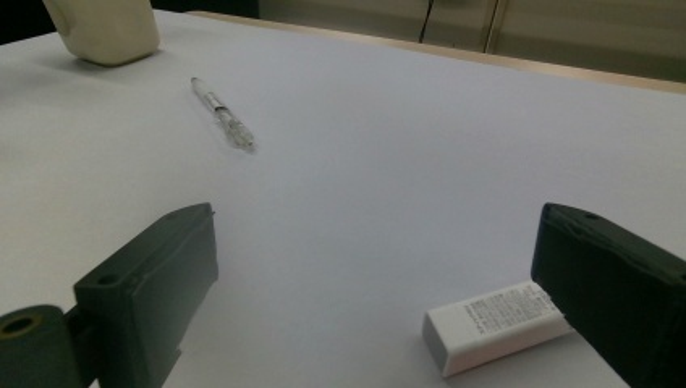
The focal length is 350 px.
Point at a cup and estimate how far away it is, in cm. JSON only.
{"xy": [105, 28], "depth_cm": 36.2}
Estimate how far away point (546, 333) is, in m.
0.136
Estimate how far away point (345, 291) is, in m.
0.166
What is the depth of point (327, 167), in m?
0.242
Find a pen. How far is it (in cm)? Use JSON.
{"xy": [237, 131], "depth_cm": 27.5}
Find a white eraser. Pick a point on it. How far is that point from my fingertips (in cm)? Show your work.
Where the fingertips would meet: at (370, 214), depth ≈ 11.2 cm
White eraser: at (479, 328), depth ≈ 12.9 cm
Forward = object depth − fingertip depth = 12.9 − 11.2 = 1.7 cm
Right of the fingertips ≈ 4.2 cm
Down from the fingertips ≈ 4.4 cm
Straight-line distance = √(forward² + right² + down²) = √(1.7² + 4.2² + 4.4²) = 6.3 cm
